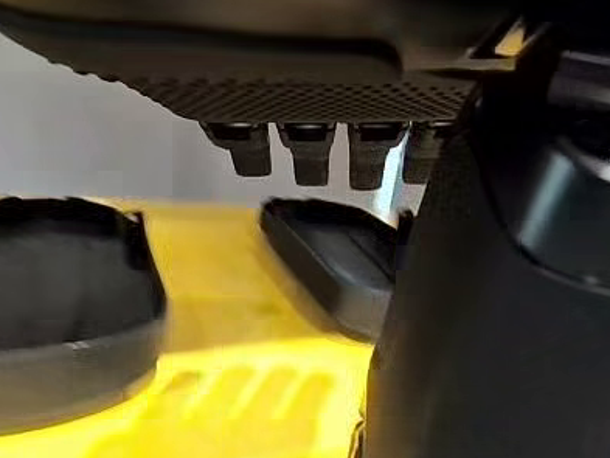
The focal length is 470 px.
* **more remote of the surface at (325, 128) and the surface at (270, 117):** surface at (325, 128)
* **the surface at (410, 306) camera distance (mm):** 65
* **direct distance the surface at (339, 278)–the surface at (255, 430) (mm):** 116
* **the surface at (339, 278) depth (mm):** 304
